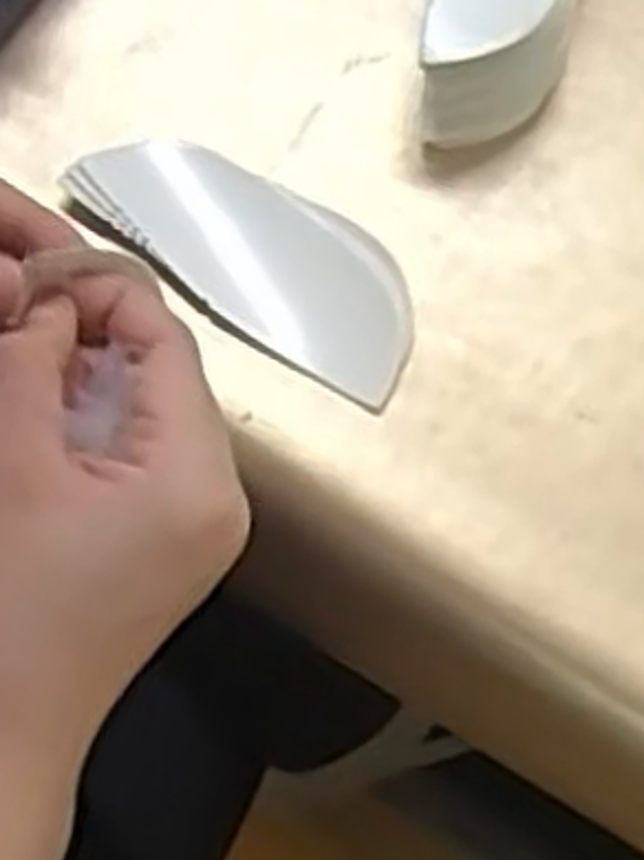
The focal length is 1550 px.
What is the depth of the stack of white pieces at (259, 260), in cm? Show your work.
Endpoints: (70, 166), (411, 352)
True span ≈ 13.6 cm
Span in the image = sqrt((411 - 70)^2 + (352 - 166)^2) = 388 px
Distance = focal length * true span / span in the image = 1550 * 13.6 / 388 = 54.3 cm
